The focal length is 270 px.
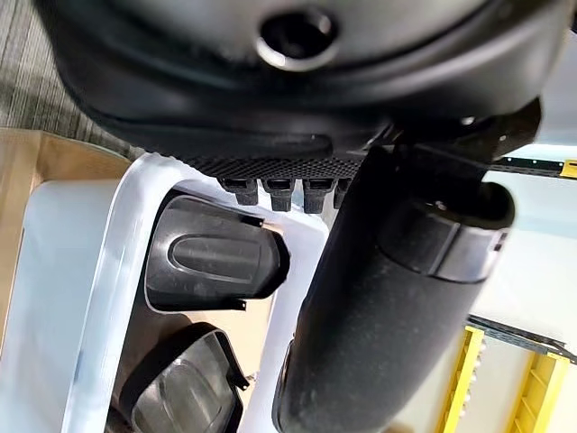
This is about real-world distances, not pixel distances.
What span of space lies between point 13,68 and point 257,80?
0.621 meters

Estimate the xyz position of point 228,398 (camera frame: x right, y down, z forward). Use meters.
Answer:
(-0.125, 0.281, 0.458)

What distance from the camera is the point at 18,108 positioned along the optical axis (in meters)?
0.431

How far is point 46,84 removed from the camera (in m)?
0.453

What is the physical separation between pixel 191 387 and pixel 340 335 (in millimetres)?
396

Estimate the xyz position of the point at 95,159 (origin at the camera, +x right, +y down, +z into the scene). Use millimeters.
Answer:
(-315, -107, 411)

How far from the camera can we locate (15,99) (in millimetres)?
424

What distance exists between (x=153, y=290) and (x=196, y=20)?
13.13 inches

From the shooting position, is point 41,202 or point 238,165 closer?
point 238,165

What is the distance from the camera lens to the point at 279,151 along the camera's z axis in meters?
0.065

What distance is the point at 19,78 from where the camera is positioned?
1.381 ft

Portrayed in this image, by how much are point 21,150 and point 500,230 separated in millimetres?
568

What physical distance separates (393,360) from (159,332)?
347 mm

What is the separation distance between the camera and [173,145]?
0.064 metres

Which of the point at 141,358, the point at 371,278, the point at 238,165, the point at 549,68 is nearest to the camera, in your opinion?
the point at 549,68

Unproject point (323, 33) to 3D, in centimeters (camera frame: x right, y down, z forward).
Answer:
(0.3, -3.0, 4.1)

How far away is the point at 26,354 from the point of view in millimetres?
314

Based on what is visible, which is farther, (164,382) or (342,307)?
(164,382)

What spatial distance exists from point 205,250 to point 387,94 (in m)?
0.348

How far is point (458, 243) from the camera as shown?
61mm

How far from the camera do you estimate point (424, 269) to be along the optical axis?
2.58 inches

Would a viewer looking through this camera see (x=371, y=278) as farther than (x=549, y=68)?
Yes

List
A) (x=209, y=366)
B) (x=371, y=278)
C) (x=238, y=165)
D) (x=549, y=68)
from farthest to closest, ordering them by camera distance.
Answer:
(x=209, y=366)
(x=238, y=165)
(x=371, y=278)
(x=549, y=68)
